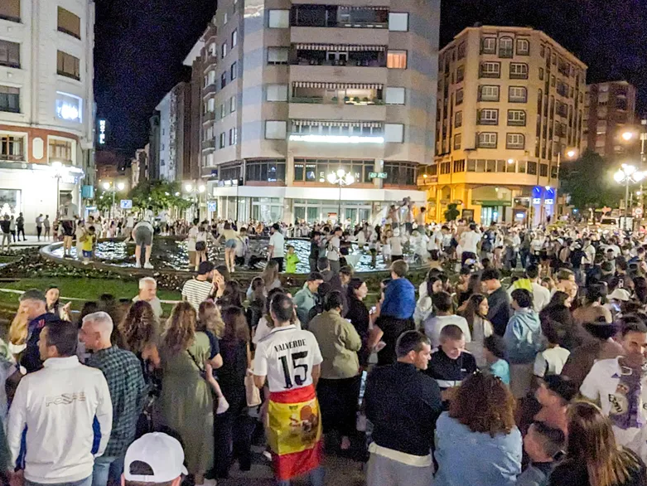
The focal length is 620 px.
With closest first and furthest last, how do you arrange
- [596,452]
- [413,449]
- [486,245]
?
[596,452], [413,449], [486,245]

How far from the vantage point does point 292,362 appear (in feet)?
17.7

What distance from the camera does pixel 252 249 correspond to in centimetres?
2205

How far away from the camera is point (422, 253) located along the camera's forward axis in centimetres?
2229

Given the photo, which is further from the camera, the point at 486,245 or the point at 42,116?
the point at 42,116

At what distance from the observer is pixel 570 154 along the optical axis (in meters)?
41.7

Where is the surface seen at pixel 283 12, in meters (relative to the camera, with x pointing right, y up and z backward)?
(-3.42, 19.29, -51.45)

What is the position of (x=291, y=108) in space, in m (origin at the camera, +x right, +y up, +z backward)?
(-2.77, 11.16, -50.99)

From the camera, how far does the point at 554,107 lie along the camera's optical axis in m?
80.5

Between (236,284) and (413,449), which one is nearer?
(413,449)

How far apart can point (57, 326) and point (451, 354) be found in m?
3.18

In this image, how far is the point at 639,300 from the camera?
9401 millimetres

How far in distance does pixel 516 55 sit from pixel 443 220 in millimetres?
21430

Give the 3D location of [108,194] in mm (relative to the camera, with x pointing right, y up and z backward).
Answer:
(-20017, 4510, -55948)

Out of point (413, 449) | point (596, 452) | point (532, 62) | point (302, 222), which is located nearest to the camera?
point (596, 452)

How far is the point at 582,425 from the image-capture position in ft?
11.3

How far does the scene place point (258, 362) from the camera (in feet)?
17.6

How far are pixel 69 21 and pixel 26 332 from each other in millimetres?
43670

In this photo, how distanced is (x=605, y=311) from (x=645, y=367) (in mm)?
2472

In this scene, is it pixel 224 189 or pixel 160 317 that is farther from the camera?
pixel 224 189

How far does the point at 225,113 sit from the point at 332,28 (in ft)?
47.2

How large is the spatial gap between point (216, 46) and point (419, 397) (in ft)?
208

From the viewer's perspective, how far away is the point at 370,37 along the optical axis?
50315 millimetres
